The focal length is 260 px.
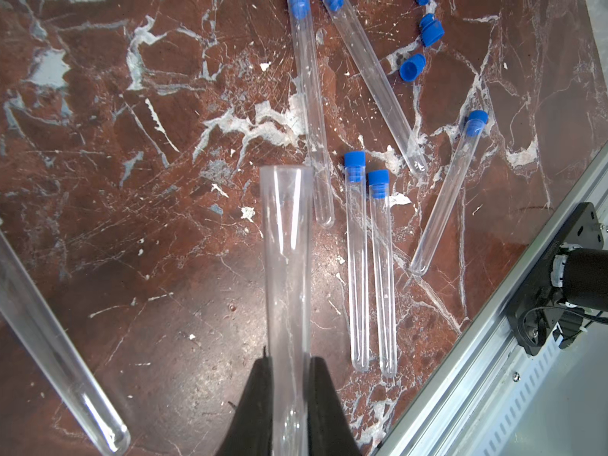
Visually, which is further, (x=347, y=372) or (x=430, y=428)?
(x=430, y=428)

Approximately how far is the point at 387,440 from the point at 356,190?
0.208 m

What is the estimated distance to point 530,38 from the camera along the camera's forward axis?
30.3 centimetres

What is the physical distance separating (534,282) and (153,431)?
0.389 metres

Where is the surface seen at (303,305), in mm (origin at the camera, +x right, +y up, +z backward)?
(-1, -53, -188)

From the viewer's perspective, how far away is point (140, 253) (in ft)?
0.479

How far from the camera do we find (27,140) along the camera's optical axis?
12.3 centimetres

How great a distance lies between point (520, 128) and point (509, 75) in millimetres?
55

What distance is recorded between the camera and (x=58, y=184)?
5.07 inches

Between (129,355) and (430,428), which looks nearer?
(129,355)

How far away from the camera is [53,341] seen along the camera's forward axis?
0.130 m

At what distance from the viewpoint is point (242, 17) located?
6.56 inches

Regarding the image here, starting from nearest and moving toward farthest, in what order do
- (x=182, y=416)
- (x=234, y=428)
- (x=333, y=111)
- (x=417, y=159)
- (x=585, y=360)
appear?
(x=234, y=428) → (x=182, y=416) → (x=333, y=111) → (x=417, y=159) → (x=585, y=360)

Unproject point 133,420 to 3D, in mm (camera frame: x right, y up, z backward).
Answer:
(-101, -107, -147)

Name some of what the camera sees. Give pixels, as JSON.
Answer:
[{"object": "uncapped test tube", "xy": [285, 257]}]

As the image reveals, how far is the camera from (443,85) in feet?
0.812

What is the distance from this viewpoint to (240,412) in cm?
6.9

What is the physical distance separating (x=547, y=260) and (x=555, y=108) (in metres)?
0.175
